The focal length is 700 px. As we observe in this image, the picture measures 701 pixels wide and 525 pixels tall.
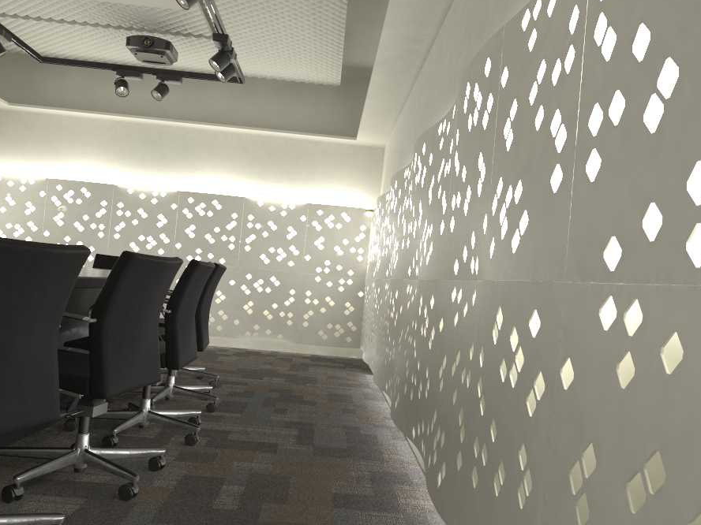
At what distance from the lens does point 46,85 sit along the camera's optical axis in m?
6.58

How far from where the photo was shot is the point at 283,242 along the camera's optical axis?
6.48m

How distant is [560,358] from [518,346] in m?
0.21

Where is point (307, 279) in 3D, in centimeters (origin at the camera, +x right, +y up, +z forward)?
(-40, -16, 649)

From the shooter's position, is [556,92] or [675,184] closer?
[675,184]

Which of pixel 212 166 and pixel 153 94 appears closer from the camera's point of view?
pixel 153 94

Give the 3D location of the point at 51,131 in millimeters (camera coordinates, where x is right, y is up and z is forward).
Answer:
(-2790, 1228, 6569)

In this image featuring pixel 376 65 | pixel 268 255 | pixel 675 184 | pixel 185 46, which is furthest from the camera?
pixel 268 255

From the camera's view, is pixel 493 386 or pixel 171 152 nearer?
pixel 493 386

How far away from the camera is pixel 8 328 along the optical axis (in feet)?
5.13

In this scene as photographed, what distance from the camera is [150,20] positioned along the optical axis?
16.9ft

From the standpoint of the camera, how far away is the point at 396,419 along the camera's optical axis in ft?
10.2

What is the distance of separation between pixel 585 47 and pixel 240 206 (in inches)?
217

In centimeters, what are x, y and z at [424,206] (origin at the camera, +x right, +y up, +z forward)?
(31, 24, 296)

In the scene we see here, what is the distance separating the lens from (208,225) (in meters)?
6.46

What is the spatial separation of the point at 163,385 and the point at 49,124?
3957 mm

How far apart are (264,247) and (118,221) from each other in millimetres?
1351

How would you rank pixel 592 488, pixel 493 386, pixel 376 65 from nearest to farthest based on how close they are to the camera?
pixel 592 488 < pixel 493 386 < pixel 376 65

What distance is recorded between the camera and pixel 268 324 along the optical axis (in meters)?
6.48

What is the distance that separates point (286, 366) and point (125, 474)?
3.40m

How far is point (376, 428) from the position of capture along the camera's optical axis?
3511 mm

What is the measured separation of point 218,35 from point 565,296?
10.9 ft

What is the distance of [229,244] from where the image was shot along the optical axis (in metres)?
6.47
